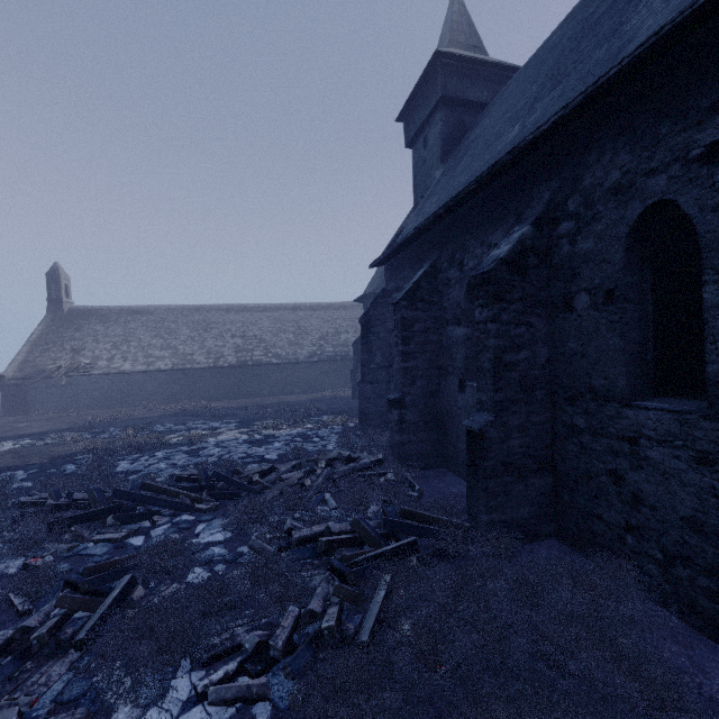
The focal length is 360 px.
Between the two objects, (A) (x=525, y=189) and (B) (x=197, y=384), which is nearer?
(A) (x=525, y=189)

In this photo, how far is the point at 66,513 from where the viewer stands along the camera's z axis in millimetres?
7875

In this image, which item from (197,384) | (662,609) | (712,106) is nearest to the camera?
(712,106)

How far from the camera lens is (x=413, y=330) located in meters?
10.5

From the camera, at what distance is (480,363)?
677 cm

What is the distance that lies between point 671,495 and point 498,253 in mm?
4467

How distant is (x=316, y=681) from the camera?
12.1 ft

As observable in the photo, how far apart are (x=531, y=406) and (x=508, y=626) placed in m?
3.51

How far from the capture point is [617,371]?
5285mm

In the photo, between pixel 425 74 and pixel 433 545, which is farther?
pixel 425 74

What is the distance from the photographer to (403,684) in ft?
12.6

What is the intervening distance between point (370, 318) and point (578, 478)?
10.5m

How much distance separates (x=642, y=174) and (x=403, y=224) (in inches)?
427

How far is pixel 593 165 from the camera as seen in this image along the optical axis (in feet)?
18.0

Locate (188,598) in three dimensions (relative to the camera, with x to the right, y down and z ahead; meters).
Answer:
(-2.43, 3.38, 5.09)

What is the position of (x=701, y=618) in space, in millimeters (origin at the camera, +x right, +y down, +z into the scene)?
(4171, 3157, 4383)

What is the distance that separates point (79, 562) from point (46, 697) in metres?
3.32

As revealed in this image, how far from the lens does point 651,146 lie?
15.4 ft

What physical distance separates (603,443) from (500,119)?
31.4ft

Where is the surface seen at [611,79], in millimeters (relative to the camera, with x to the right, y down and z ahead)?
(3316, -3685, 4727)

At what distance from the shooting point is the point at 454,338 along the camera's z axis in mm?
9859

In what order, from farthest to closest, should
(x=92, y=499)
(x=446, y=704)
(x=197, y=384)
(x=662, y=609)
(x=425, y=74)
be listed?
(x=197, y=384), (x=425, y=74), (x=92, y=499), (x=662, y=609), (x=446, y=704)

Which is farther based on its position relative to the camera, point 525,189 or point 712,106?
point 525,189
